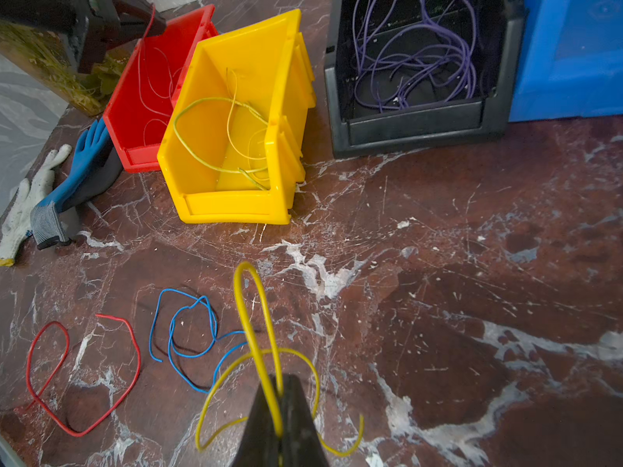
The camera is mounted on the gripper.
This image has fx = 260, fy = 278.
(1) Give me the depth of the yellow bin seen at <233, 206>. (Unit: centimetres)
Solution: 23.7 centimeters
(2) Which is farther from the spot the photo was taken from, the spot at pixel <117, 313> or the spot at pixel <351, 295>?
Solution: The spot at pixel <117, 313>
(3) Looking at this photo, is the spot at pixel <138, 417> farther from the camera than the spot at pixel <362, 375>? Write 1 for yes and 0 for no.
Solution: 1
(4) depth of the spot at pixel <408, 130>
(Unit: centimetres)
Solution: 21.7 centimeters
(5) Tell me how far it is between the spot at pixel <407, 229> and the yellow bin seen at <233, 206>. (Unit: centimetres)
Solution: 15.2 centimeters
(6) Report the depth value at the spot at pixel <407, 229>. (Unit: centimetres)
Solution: 22.6 centimeters
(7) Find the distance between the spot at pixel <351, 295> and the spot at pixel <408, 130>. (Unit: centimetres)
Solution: 12.9 centimeters
